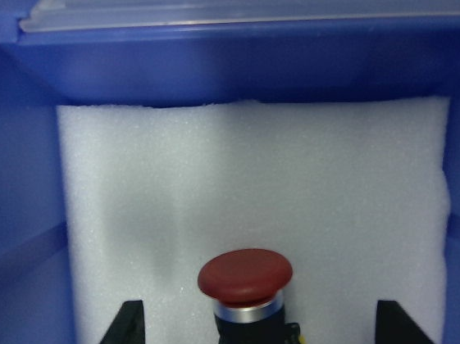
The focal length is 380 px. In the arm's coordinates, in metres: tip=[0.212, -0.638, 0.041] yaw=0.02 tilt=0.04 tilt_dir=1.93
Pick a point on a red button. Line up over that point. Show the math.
Red button: pixel (242, 277)
Where the gripper would land: (263, 308)
Error right in the picture ~ -0.009 m
Error up in the picture ~ 0.019 m
Picture right, in the arm's axes = (cos(yaw), sin(yaw)) = (cos(0.02), sin(0.02)) = (1.000, 0.020)
Picture up, in the arm's axes = (-sin(yaw), cos(yaw)) = (-0.020, 1.000)
Move = error right * picture right + error up * picture up = -0.009 * (1.000, 0.020) + 0.019 * (-0.020, 1.000) = (-0.009, 0.019) m
Target = tip + move = (0.212, -0.638) + (-0.009, 0.019) = (0.203, -0.619) m
Distance to move = sqrt((-0.009)**2 + 0.019**2) = 0.021 m
Lined up already (within 0.02 m)? 0.021 >= 0.02, so no
